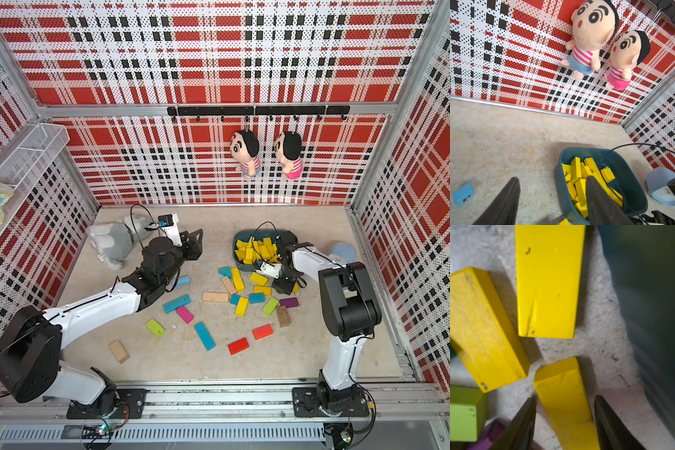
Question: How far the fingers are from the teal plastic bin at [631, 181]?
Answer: approximately 40.4 cm

